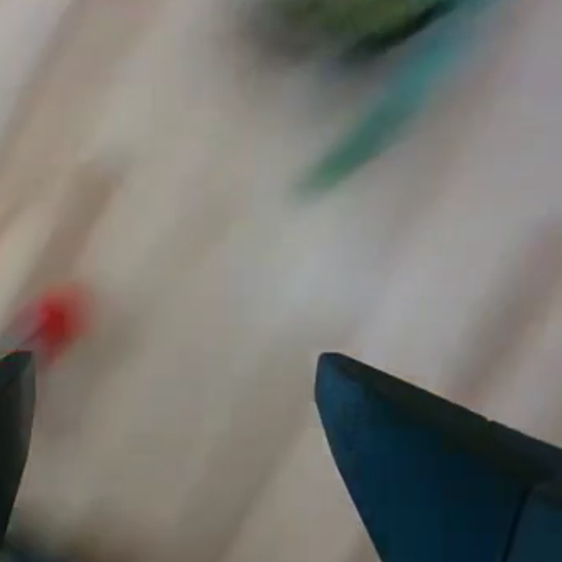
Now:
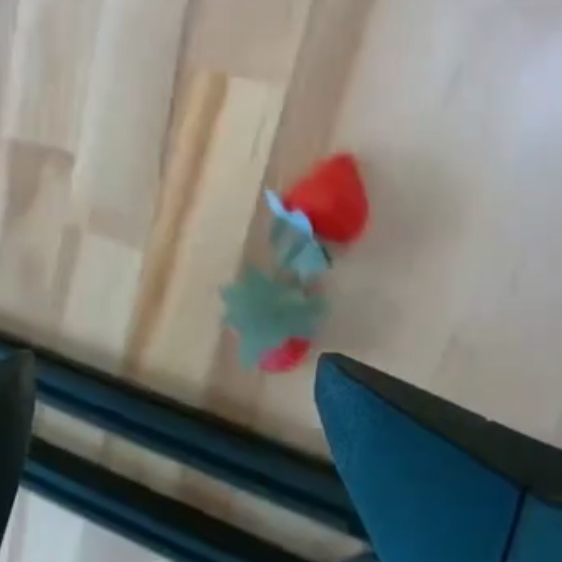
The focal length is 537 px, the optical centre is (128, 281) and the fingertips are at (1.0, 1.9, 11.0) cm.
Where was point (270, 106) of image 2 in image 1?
[41, 233]
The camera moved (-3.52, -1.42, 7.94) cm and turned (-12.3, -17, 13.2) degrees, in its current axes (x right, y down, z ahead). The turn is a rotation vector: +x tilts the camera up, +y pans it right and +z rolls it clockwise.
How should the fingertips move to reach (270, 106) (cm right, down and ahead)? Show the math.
Same point in image 1: (41, 233)
Lens distortion: small
With the camera's turn undone = (41, 233) rotated by (12.3, 17, -13.2) degrees = (178, 117)
Shift in x = 178 - 270 = -92 px
Pixels from centre = 178 - 128 = 50 px
Depth = (focal length · move right - pixels from centre · move ahead) / shift = (537 · (-3.52) - 50 · 7.94) / (-92) = (-1890.24 - 397) / (-92) = -2287.24 / (-92) = 24.9 cm
Right of the camera = (x - centre x) · depth / focal length = (270 - 128) · 24.9 / 537 = 6.6 cm
Down from the camera = (y - centre y) · depth / focal length = (106 - 281) · 24.9 / 537 = -8.1 cm
Offset = (right, down, depth) - fingertips = (6.6, -8.1, 24.9) - (1.0, 1.9, 11.0) = (5.6, -10.0, 13.9) cm
Would the fingertips close on that exact spot? no
